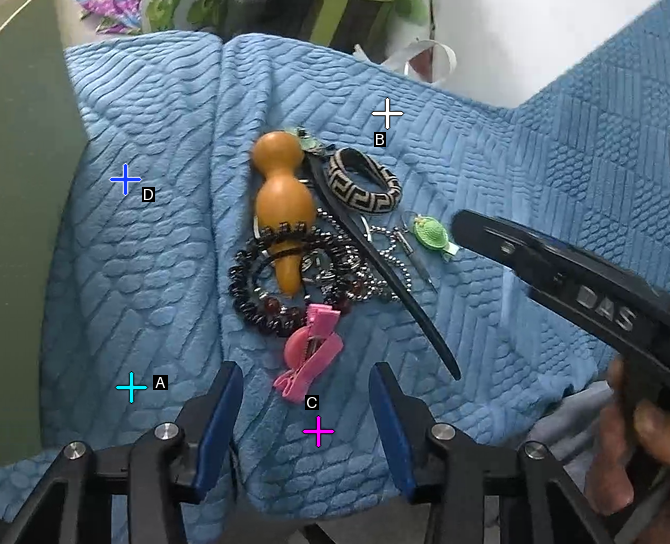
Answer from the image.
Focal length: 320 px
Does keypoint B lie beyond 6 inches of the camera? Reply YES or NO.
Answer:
YES
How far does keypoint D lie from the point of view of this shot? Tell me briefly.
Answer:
Looks like 5.7 inches.
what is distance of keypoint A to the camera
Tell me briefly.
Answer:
4.5 inches or so.
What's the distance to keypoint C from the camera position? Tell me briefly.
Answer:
Its depth is about 5.5 inches.
